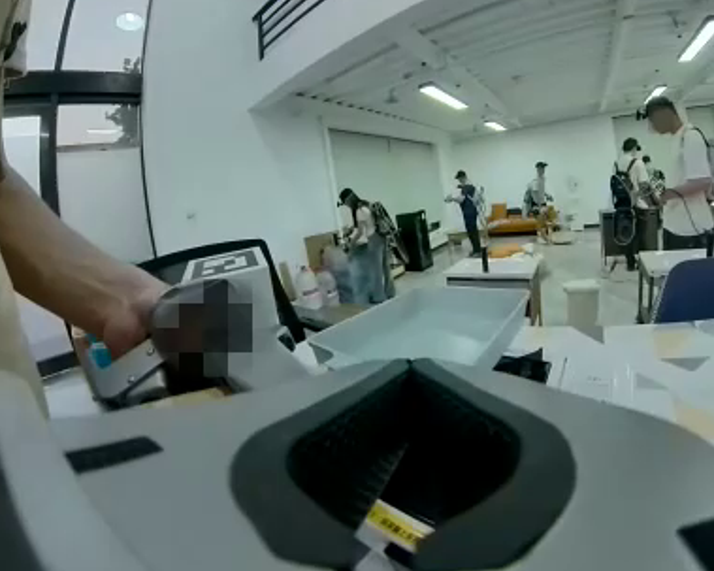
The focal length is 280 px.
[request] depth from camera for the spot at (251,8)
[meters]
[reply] roughly 2.52 m
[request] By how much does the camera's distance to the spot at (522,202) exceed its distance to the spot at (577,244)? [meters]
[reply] roughly 0.92 m
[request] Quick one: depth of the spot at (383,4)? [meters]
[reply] roughly 1.43 m
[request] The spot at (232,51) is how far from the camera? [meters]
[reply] roughly 2.58 m
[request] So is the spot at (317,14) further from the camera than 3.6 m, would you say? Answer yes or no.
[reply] no
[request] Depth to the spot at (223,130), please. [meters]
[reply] roughly 2.79 m
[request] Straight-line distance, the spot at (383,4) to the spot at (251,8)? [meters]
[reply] roughly 2.38 m
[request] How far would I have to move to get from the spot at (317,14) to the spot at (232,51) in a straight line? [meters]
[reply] roughly 1.36 m
